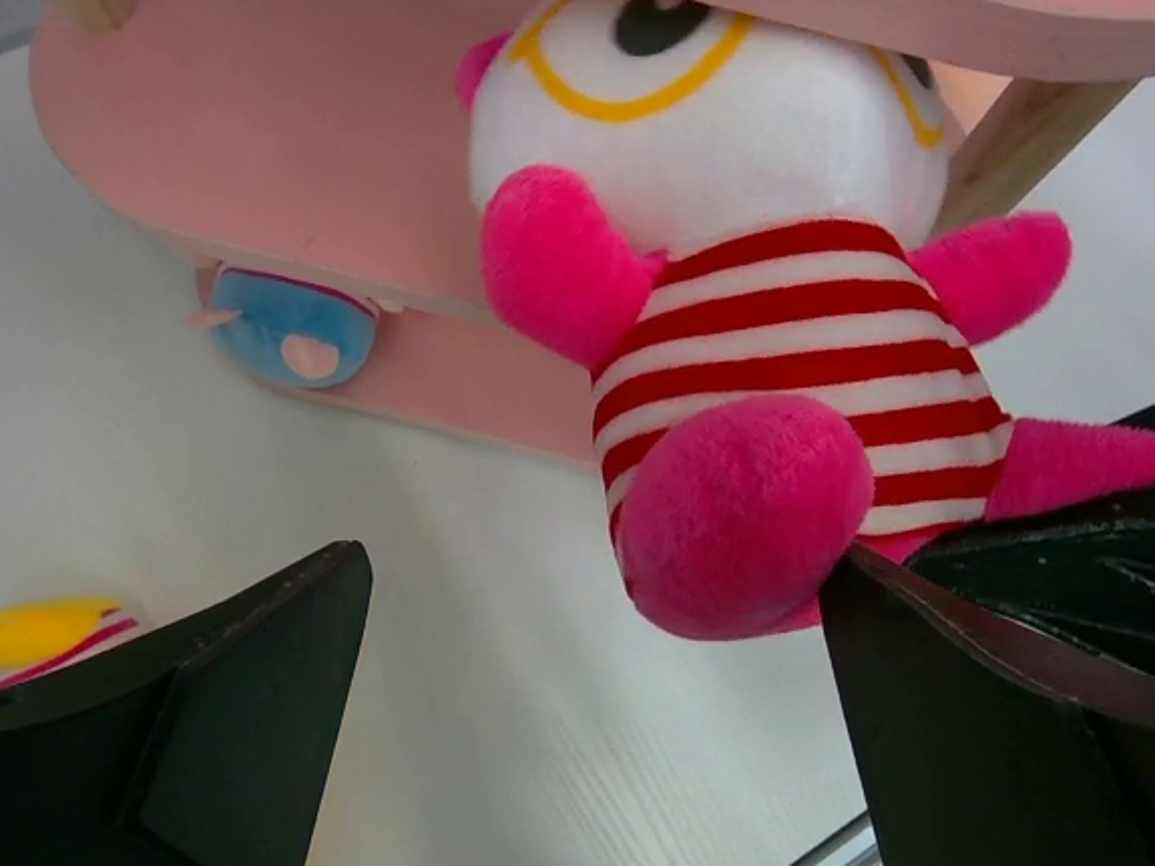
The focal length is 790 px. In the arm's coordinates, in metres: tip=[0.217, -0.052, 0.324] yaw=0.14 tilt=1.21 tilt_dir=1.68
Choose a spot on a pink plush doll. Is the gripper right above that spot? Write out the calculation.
Pink plush doll: pixel (710, 185)
Where the gripper would land: (559, 676)
Error right in the picture ≈ 0.022 m
Error up in the picture ≈ 0.072 m
Picture right, in the arm's axes = (cos(yaw), sin(yaw)) = (cos(0.14), sin(0.14)) = (0.990, 0.140)
Picture up, in the arm's axes = (-sin(yaw), cos(yaw)) = (-0.140, 0.990)
Move = error right · picture right + error up · picture up = 0.022 · (0.990, 0.140) + 0.072 · (-0.140, 0.990) = (0.012, 0.074) m
Target = tip + move = (0.217, -0.052) + (0.012, 0.074) = (0.229, 0.022) m
Distance to move = √(0.012² + 0.074²) = 0.075 m
Lined up (within 0.02 m)? 0.075 ≥ 0.02, so no
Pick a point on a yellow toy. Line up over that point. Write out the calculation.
Yellow toy: pixel (33, 639)
Where the gripper would land: (559, 676)
Error right in the picture ≈ -0.240 m
Error up in the picture ≈ 0.008 m
Picture right, in the arm's axes = (cos(yaw), sin(yaw)) = (cos(0.14), sin(0.14)) = (0.990, 0.140)
Picture up, in the arm's axes = (-sin(yaw), cos(yaw)) = (-0.140, 0.990)
Move = error right · picture right + error up · picture up = -0.240 · (0.990, 0.140) + 0.008 · (-0.140, 0.990) = (-0.239, -0.026) m
Target = tip + move = (0.217, -0.052) + (-0.239, -0.026) = (-0.022, -0.078) m
Distance to move = √((-0.239)² + (-0.026)²) = 0.240 m
Lined up to begin with (within 0.02 m)? 0.240 ≥ 0.02, so no
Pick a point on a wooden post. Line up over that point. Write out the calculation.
Wooden post: pixel (1037, 121)
Where the gripper would land: (559, 676)
Error right in the picture ≈ 0.151 m
Error up in the picture ≈ 0.159 m
Picture right, in the arm's axes = (cos(yaw), sin(yaw)) = (cos(0.14), sin(0.14)) = (0.990, 0.140)
Picture up, in the arm's axes = (-sin(yaw), cos(yaw)) = (-0.140, 0.990)
Move = error right · picture right + error up · picture up = 0.151 · (0.990, 0.140) + 0.159 · (-0.140, 0.990) = (0.127, 0.179) m
Target = tip + move = (0.217, -0.052) + (0.127, 0.179) = (0.344, 0.127) m
Distance to move = √(0.127² + 0.179²) = 0.219 m
Lined up to begin with (within 0.02 m)? 0.219 ≥ 0.02, so no
